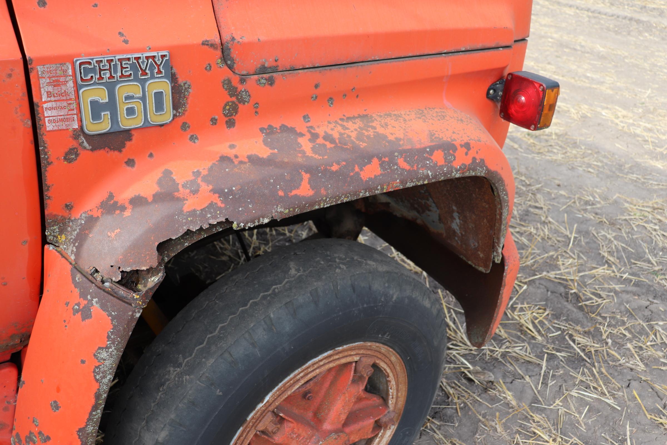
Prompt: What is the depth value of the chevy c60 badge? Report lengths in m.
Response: 1.46 m.

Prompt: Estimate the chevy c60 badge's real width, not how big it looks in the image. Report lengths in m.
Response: 0.17 m.

